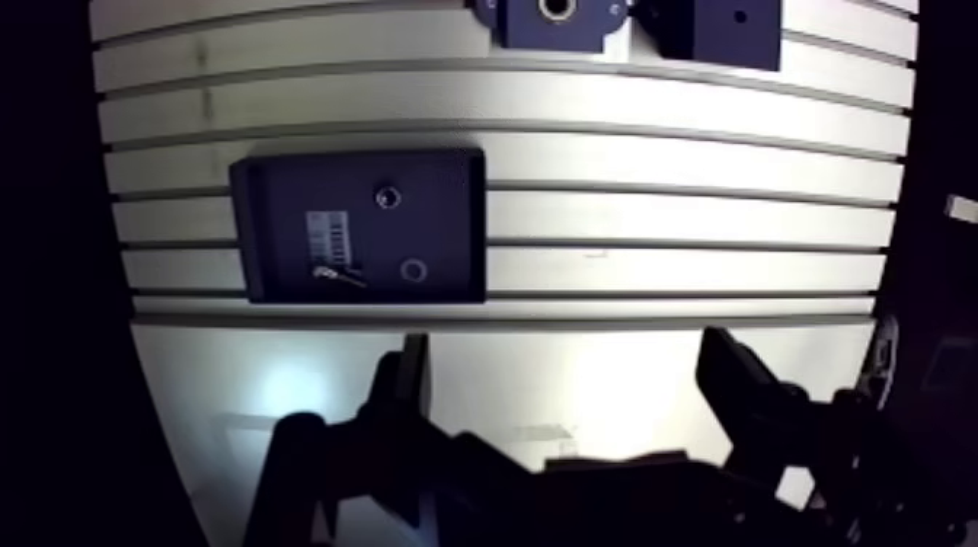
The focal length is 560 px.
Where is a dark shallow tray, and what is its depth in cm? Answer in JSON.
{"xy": [277, 218], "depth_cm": 46.3}
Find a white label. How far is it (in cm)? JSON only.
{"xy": [326, 233], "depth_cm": 46.8}
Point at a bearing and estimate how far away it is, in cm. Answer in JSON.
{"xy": [414, 269], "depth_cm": 48.1}
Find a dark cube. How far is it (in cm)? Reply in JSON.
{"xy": [734, 29], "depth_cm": 33.7}
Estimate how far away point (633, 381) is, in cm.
52.0
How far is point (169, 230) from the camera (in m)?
0.474
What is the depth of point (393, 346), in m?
0.504
